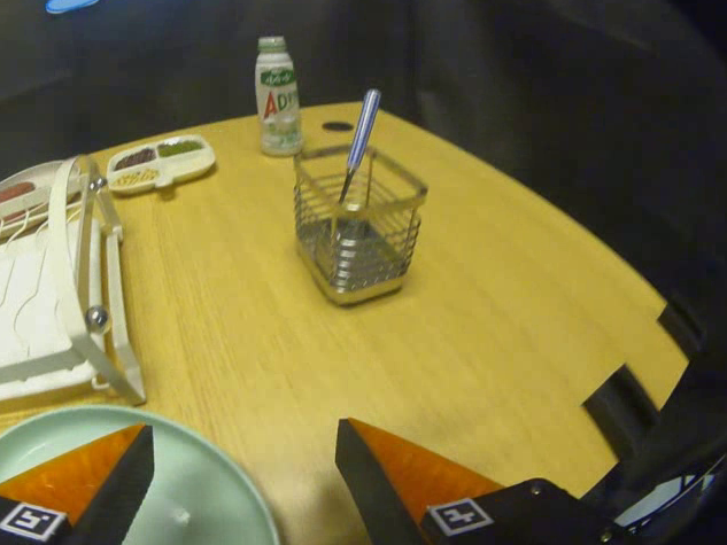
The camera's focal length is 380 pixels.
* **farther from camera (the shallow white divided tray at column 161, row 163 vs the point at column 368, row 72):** the point at column 368, row 72
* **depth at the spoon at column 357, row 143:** 30 centimetres
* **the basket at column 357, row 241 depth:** 28 centimetres
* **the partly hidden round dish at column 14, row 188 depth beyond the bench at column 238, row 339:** 11 centimetres
